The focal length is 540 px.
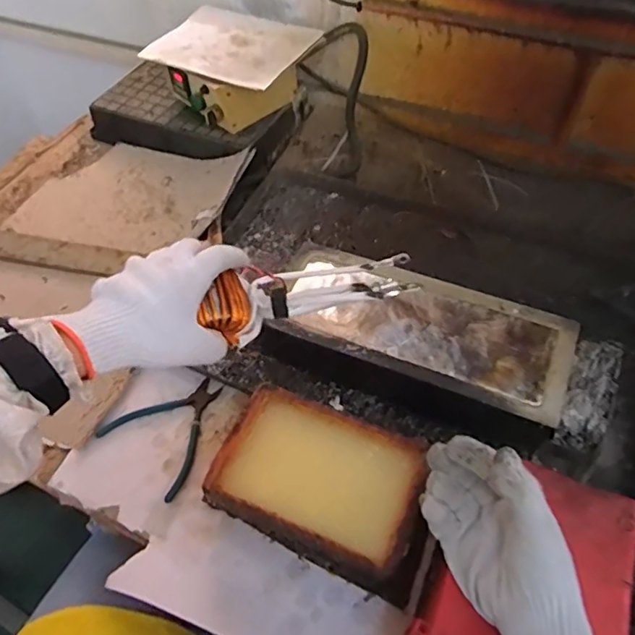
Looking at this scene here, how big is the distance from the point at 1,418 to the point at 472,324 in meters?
0.470

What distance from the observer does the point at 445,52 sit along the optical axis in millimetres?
900

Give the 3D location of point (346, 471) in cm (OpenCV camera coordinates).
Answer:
(3.0, 15.6, 53.9)

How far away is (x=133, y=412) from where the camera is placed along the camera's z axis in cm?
65.3

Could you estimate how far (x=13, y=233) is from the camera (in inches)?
35.37

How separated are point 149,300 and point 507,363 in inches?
14.97

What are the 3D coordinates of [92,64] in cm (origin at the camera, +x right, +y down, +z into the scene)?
(-59.0, -66.4, 140.6)

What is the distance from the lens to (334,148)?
0.978m

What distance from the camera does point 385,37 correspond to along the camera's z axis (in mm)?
918

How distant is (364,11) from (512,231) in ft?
1.481

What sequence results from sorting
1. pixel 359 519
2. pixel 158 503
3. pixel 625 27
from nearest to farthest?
pixel 359 519 → pixel 158 503 → pixel 625 27

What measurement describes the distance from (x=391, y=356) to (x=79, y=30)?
4.142 feet

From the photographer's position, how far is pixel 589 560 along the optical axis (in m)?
0.434

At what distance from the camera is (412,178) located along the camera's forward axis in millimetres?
917

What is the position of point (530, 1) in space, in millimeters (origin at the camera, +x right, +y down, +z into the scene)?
(316, -469, 794)

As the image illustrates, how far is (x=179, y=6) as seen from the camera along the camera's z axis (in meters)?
1.137

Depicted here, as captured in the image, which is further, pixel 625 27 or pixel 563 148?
pixel 563 148

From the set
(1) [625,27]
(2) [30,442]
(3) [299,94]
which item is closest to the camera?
(2) [30,442]

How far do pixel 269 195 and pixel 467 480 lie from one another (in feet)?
1.930

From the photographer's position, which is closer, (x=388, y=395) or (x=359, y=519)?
(x=359, y=519)

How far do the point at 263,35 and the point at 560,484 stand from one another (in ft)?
2.788

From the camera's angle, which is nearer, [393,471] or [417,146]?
[393,471]

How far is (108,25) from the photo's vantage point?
129.4cm
